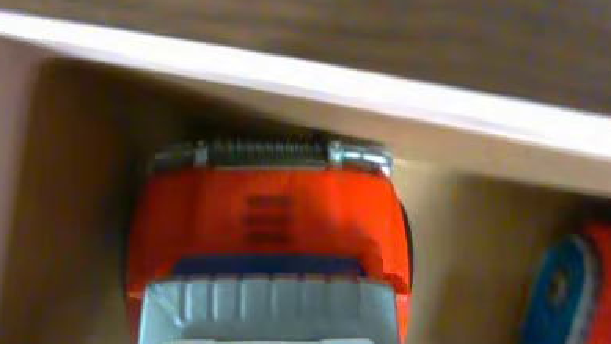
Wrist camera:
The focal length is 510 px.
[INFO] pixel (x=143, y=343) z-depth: 0.07 meters
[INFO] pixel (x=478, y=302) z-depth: 0.16 meters
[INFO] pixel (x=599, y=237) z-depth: 0.13 meters
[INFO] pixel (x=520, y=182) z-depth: 0.16 meters
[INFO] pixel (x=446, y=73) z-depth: 0.16 meters
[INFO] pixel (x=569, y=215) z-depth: 0.16 meters
